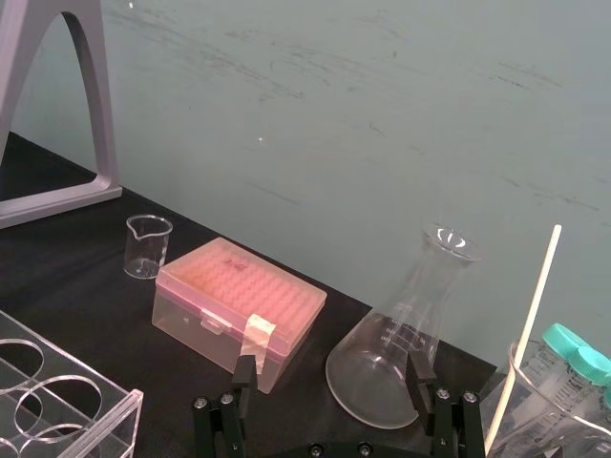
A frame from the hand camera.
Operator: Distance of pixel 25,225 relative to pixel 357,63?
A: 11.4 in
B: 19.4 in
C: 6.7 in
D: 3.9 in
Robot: B
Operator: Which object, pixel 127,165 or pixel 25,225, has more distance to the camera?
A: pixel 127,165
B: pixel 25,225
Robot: A
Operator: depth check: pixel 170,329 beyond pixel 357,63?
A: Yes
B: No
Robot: B
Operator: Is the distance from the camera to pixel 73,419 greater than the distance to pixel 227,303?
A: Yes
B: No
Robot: B
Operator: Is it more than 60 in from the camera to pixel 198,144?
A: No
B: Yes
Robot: A
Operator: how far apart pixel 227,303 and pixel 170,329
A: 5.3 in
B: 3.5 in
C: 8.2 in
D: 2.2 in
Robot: D
